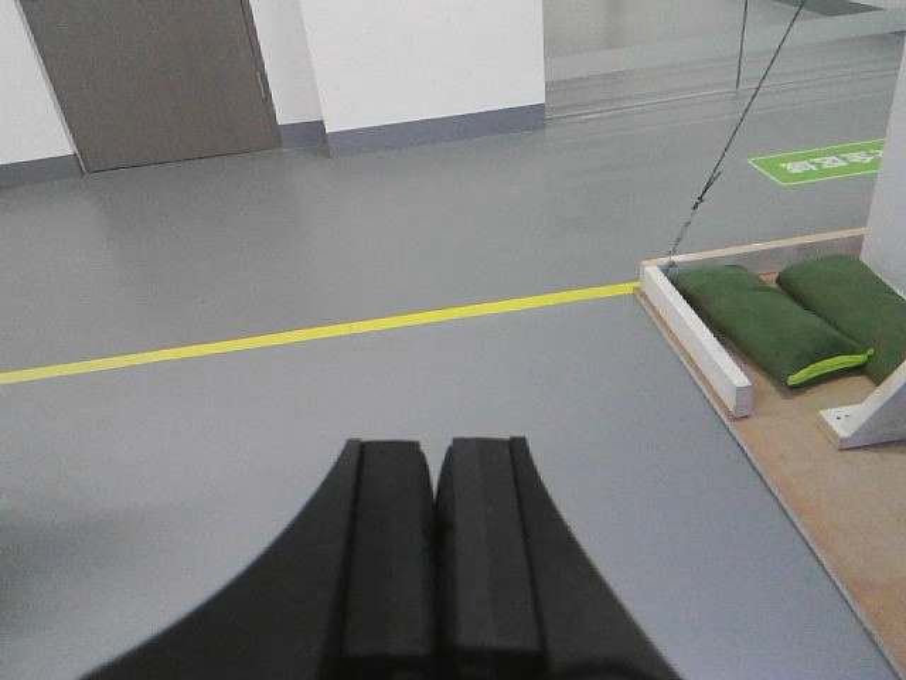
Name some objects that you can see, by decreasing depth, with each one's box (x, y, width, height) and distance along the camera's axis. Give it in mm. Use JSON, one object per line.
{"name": "brown door", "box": [20, 0, 260, 171], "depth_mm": 3105}
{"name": "green sandbag", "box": [777, 255, 129, 129], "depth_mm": 1542}
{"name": "green sandbag", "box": [671, 265, 200, 122], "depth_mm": 1396}
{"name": "wooden platform", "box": [640, 293, 266, 386], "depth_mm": 1148}

